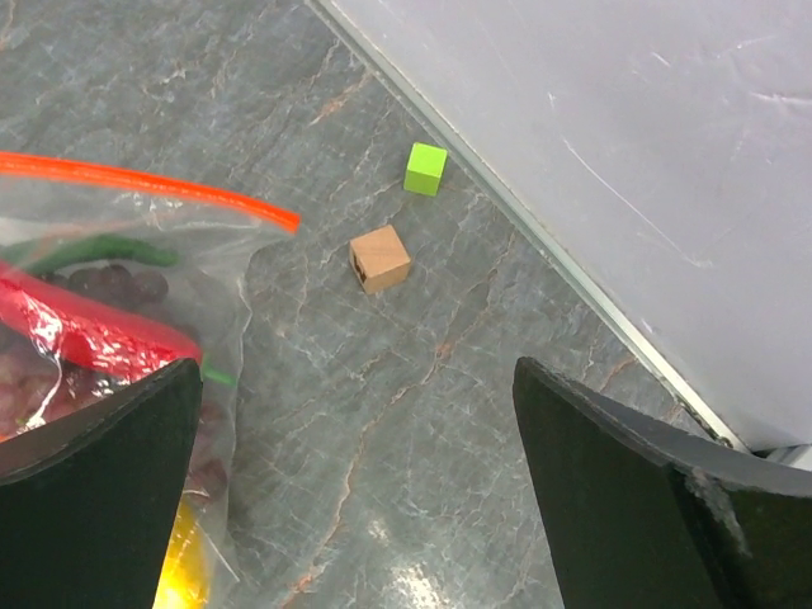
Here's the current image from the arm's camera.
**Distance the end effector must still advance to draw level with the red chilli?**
Approximately 6.3 centimetres

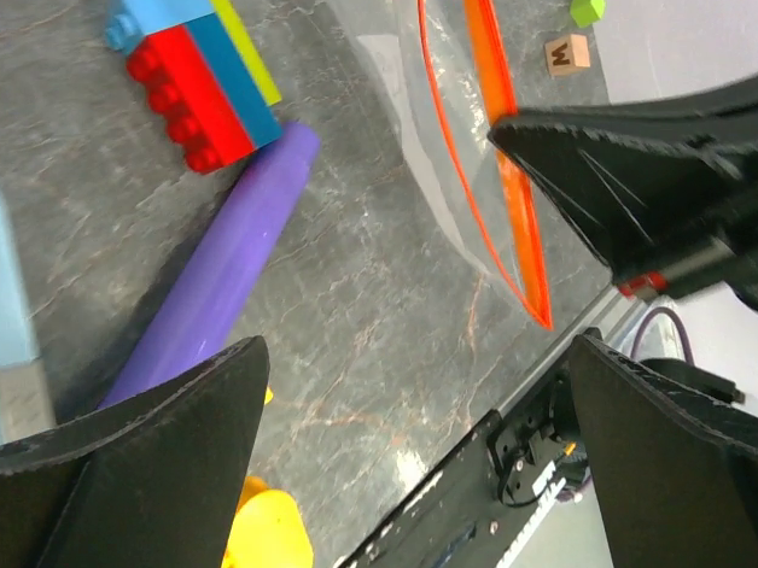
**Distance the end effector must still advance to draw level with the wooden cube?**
Approximately 40.0 centimetres

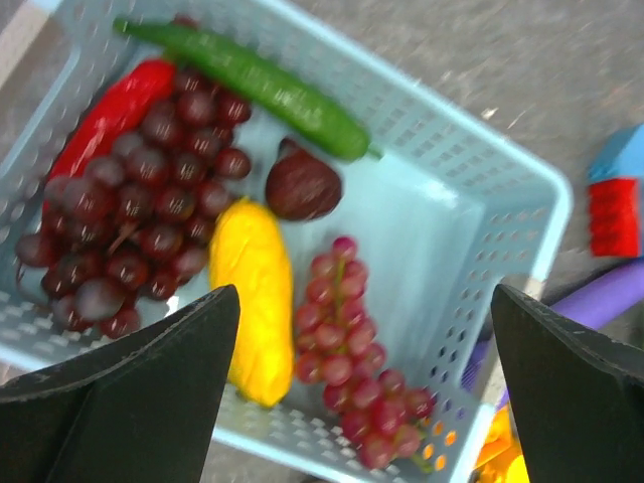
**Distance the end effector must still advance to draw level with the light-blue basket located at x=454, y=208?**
Approximately 15.1 centimetres

